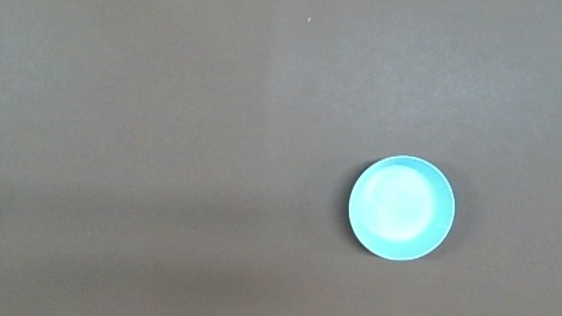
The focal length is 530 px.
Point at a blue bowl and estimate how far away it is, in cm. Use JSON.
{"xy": [400, 208], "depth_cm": 62.7}
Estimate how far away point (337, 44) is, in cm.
61.7
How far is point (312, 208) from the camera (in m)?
0.644
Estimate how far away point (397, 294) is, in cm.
65.4
